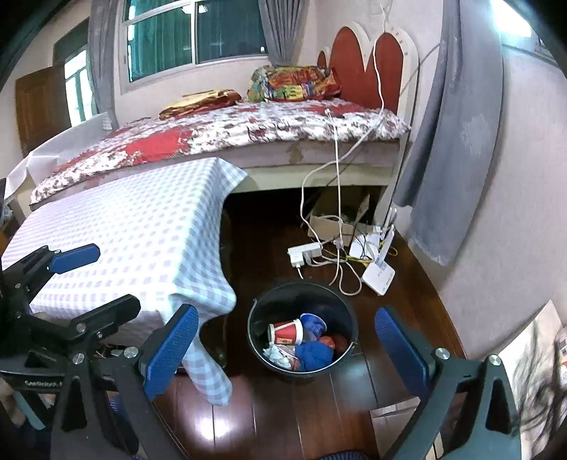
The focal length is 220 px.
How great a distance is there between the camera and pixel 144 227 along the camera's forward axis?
0.380m

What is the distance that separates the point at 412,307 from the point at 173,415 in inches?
35.77

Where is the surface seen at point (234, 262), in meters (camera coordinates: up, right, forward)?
(-0.072, -0.214, 0.888)

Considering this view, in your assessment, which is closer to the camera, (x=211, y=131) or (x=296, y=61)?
(x=211, y=131)

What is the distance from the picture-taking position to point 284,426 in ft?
1.471

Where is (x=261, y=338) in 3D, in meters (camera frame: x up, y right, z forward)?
(-0.238, -0.062, 0.516)

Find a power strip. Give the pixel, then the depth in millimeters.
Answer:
[305, 253], 862 millimeters

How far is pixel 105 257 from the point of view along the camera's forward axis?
320mm

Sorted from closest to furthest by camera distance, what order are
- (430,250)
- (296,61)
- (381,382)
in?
1. (430,250)
2. (381,382)
3. (296,61)

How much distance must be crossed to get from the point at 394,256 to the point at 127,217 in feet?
3.282

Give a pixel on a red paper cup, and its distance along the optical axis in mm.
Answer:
(287, 331), 531 mm

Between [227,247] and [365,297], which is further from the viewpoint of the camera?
[227,247]

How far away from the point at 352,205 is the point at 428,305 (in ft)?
2.018

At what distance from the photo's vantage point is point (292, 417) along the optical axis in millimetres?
468

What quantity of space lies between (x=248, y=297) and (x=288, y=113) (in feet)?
2.502

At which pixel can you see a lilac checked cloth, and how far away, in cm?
(142, 226), 38.1 cm

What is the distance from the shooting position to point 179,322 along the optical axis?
0.090m

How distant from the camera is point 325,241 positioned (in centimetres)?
93.6

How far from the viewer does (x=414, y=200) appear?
23.86 inches

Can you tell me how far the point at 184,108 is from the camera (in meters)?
1.049
